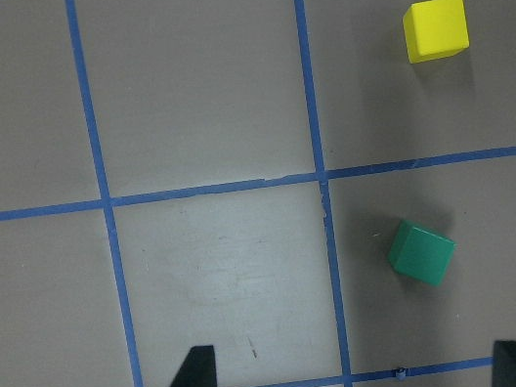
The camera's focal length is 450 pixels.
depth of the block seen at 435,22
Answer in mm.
Its depth is about 432 millimeters.

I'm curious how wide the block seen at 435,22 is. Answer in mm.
I'd say 60 millimeters.

